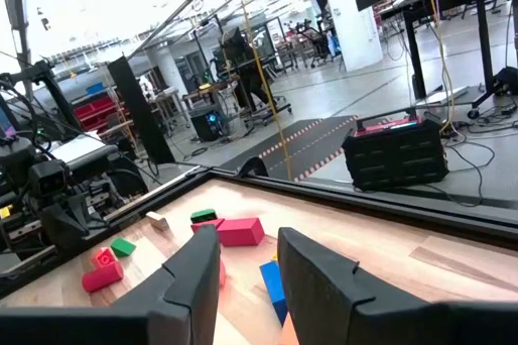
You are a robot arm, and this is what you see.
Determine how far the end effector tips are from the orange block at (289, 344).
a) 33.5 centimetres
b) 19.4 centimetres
b)
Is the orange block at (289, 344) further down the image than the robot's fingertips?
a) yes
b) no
a)
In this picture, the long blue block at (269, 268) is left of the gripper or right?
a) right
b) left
a)
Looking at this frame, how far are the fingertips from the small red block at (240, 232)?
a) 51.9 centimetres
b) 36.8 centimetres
b)
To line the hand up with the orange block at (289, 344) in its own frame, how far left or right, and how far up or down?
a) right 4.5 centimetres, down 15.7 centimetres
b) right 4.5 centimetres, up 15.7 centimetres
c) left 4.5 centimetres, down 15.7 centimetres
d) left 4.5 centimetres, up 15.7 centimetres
a)
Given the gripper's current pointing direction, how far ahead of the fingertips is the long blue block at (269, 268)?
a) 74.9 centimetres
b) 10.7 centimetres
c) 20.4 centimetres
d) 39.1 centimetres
c)
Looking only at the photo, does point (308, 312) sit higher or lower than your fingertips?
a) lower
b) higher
a)
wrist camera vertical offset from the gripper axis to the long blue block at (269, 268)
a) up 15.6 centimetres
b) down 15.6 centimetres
b)
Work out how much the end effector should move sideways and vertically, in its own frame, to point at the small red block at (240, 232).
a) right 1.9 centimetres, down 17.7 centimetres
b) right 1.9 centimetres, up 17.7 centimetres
a)
